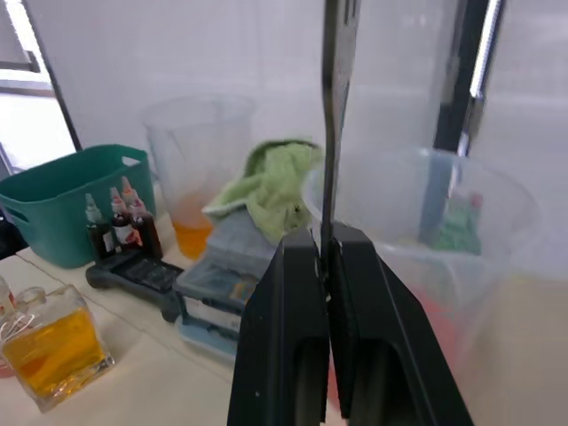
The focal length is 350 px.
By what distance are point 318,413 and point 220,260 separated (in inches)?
16.20

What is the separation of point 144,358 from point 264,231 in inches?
9.44

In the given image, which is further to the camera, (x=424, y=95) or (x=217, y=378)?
(x=424, y=95)

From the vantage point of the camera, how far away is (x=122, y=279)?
1.805 ft

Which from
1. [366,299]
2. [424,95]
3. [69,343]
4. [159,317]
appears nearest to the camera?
[366,299]

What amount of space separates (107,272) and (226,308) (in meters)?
0.25

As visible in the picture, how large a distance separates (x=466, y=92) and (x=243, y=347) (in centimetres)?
66.1

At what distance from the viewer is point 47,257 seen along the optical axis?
62.7 cm

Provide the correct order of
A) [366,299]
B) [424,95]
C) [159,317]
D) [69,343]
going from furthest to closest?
[424,95]
[159,317]
[69,343]
[366,299]

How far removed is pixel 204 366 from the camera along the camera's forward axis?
45.3 cm

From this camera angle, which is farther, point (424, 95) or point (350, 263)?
point (424, 95)

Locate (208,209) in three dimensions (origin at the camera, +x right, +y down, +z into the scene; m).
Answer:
(-0.109, 0.000, 0.512)

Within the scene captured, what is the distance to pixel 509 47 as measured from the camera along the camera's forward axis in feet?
1.79

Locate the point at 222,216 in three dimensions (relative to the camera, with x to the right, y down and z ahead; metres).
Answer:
(-0.090, 0.012, 0.519)

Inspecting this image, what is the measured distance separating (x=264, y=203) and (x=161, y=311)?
0.23 m

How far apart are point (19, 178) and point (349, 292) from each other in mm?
766

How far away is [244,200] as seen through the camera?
509 mm

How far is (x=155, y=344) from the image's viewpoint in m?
0.49

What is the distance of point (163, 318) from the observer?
1.658 ft

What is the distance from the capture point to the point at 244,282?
0.45 m

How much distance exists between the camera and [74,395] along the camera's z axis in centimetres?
42.6

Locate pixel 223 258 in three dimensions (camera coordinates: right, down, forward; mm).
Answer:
(-79, 65, 460)

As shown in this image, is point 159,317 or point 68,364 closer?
point 68,364
